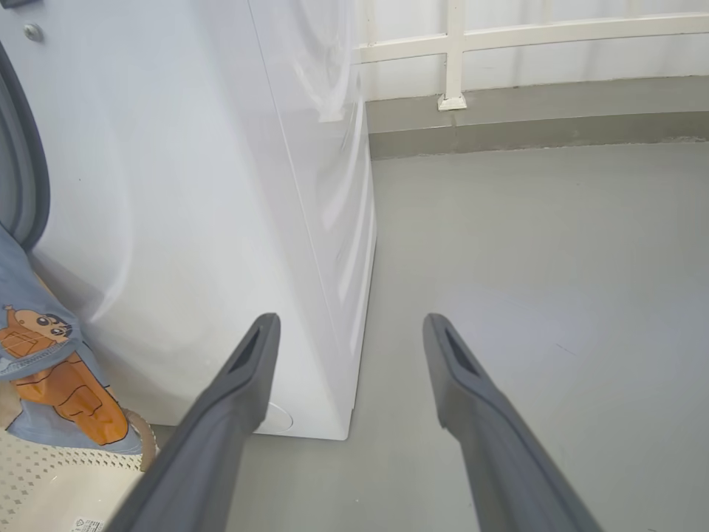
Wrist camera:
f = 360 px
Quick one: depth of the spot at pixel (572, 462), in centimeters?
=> 37.8 centimeters
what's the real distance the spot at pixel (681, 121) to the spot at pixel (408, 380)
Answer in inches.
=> 34.1 inches
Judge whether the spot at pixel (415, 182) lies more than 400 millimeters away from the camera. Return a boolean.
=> true
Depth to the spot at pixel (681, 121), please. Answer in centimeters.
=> 79.1 centimeters
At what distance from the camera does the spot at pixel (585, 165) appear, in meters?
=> 0.792 meters
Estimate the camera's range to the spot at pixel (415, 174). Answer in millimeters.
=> 868 millimeters
